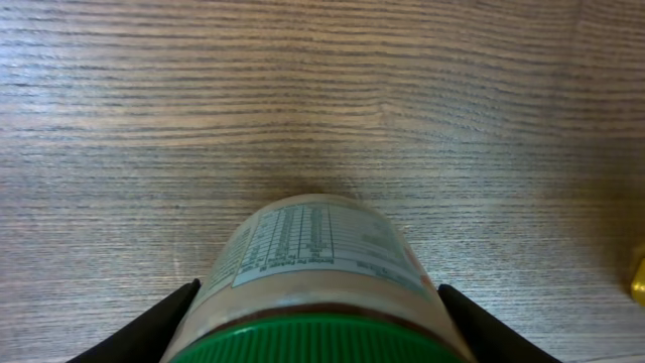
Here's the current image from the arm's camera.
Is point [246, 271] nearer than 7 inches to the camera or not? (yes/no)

Yes

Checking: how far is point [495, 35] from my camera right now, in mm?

124 millimeters

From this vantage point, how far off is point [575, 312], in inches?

7 inches

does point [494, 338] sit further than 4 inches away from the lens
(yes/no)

No

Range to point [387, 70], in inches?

5 inches

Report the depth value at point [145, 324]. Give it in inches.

3 inches

